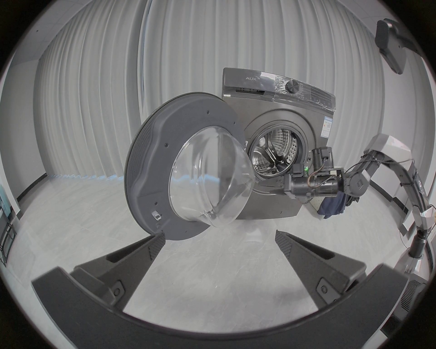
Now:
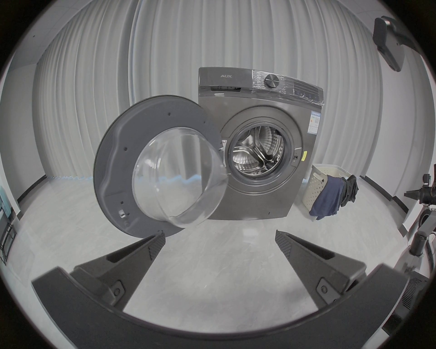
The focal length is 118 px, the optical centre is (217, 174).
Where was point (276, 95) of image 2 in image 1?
[295, 100]
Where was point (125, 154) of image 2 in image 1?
[165, 151]
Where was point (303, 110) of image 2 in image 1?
[318, 116]
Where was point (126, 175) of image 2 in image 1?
[164, 173]
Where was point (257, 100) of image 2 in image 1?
[278, 104]
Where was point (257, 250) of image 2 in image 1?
[271, 248]
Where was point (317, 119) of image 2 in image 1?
[329, 124]
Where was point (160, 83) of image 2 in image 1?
[171, 83]
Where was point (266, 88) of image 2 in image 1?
[286, 93]
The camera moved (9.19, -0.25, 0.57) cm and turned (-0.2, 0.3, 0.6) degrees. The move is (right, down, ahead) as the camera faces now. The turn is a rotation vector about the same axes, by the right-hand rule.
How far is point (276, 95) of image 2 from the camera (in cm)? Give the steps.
Same point in image 1: (295, 100)
Lens distortion: too large to triangulate
Estimated depth ≈ 40.5 cm
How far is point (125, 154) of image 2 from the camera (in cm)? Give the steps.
Same point in image 1: (165, 151)
Lens distortion: too large to triangulate
Estimated depth ≈ 20.7 cm
